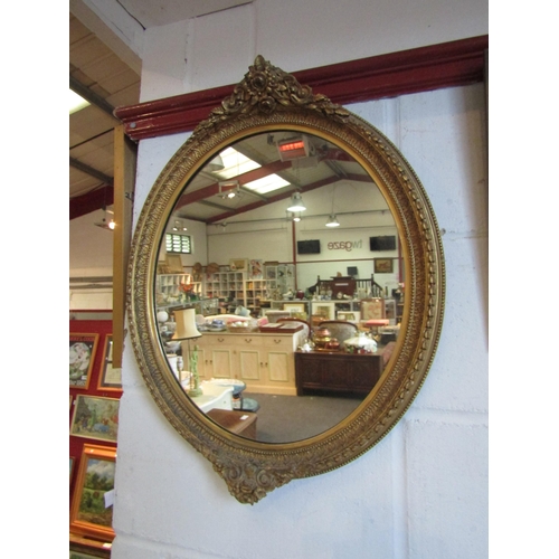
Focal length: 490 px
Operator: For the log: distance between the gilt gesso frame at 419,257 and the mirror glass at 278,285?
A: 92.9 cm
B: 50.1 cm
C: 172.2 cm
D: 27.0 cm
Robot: D
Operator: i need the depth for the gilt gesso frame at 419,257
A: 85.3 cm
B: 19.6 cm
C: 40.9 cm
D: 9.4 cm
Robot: A
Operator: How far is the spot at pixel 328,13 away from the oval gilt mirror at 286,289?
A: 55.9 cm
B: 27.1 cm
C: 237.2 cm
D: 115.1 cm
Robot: A
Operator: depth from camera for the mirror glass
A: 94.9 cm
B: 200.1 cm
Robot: A
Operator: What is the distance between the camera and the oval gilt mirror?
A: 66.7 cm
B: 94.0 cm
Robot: B
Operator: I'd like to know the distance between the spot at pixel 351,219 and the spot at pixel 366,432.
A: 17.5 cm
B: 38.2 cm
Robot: B
